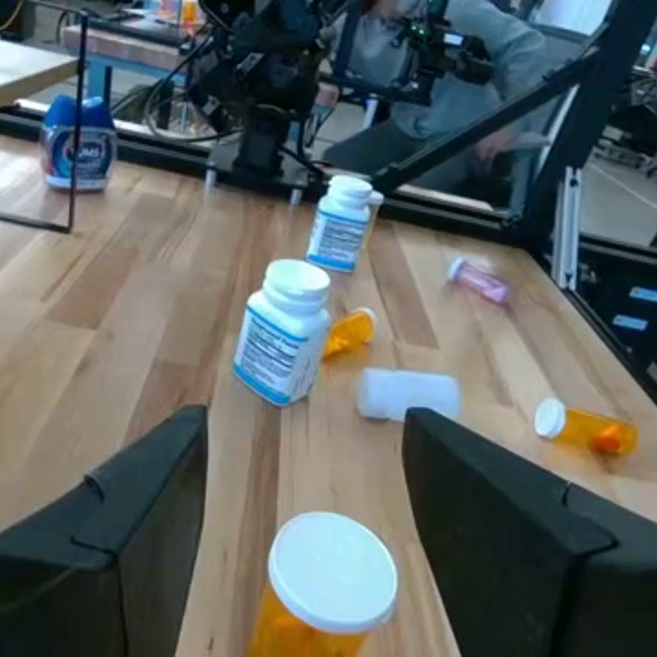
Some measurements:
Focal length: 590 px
Quick one: fingertip distance to the orange white-capped bottle at pixel (564,426), in inches? Digits only.
Answer: 14.2
Quick one: fingertip distance to the white cap at pixel (329,559), in inches? Digits only.
Answer: 4.5
